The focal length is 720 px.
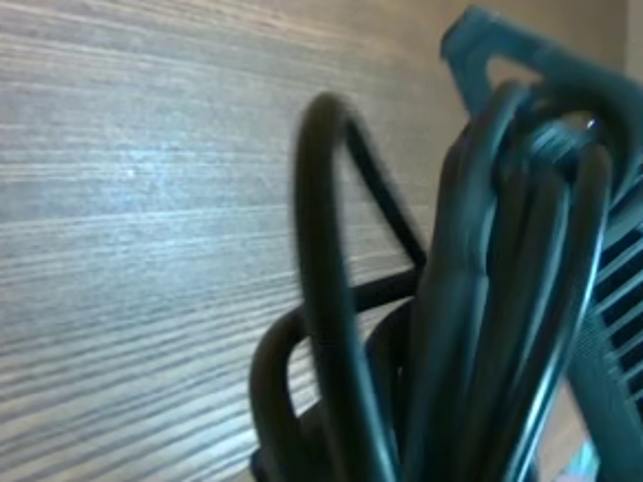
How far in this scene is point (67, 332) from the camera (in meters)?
0.285

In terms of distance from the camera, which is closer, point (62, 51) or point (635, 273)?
point (635, 273)

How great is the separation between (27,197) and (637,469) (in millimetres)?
222

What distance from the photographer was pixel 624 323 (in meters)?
0.125

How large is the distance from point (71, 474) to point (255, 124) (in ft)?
0.556

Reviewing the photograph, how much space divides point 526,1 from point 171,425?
458 millimetres

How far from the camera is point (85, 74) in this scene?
28.2 centimetres

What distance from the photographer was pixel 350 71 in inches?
16.05

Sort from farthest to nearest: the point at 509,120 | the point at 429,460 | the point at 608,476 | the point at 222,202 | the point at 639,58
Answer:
the point at 639,58, the point at 222,202, the point at 608,476, the point at 509,120, the point at 429,460

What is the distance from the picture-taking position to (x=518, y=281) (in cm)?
8.9

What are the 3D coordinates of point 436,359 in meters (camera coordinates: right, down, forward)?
(0.014, 0.014, 0.086)

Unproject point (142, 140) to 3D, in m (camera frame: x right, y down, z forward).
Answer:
(-0.071, -0.041, 0.304)

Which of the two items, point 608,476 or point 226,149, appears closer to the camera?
point 608,476

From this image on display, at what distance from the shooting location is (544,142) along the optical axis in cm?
10.9

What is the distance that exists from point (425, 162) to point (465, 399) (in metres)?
0.405

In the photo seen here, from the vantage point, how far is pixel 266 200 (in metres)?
0.363

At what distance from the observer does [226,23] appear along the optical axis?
1.098ft

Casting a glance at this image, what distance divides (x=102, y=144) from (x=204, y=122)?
0.052m

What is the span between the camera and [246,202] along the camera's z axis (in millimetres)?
353

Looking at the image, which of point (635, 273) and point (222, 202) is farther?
point (222, 202)

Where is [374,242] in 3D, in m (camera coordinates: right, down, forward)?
(0.033, 0.001, 0.437)

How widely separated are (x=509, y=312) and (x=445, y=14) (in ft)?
1.431

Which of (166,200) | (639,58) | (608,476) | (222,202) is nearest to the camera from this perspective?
(608,476)
